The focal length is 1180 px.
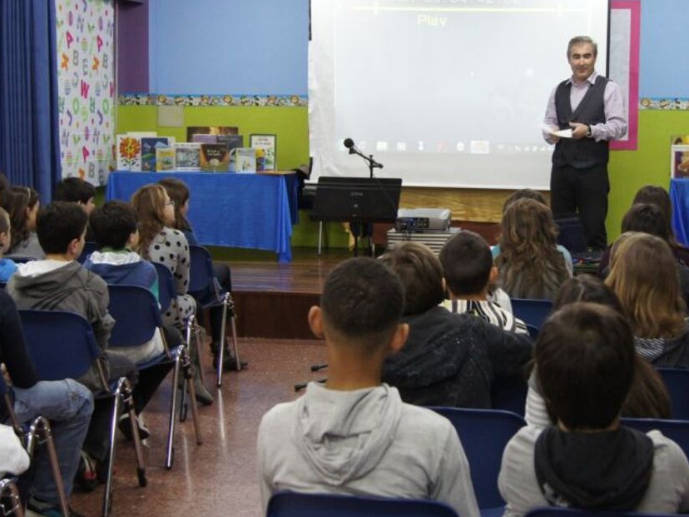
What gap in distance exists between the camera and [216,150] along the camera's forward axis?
8.72 metres

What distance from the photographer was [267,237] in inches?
337

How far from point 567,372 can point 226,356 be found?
4.53 meters

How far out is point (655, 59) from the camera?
28.6 feet

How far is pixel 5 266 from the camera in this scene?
4472 mm

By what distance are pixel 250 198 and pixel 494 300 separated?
5157 millimetres

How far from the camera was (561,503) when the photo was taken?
206cm

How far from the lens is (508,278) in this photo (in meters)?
4.42

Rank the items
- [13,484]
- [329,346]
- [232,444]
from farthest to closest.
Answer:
1. [232,444]
2. [13,484]
3. [329,346]

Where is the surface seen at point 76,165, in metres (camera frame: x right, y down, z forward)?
(-1.99, -0.70, 8.97)

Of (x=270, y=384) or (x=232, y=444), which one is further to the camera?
(x=270, y=384)

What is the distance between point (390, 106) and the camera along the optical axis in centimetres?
905

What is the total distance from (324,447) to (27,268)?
229 cm

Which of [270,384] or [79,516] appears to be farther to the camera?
[270,384]

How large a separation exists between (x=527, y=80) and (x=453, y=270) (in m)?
5.66

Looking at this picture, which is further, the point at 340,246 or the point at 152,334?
the point at 340,246

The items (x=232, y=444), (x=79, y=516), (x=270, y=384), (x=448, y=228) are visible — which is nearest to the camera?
(x=79, y=516)

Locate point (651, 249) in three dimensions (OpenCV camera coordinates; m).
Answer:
(0.89, -0.03, 3.38)

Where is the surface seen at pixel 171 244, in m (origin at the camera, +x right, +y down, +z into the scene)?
(-0.77, -0.06, 5.34)

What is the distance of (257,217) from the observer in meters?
8.58

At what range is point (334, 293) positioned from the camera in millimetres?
2157

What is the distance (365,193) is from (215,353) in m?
2.09

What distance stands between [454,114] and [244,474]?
4949 mm
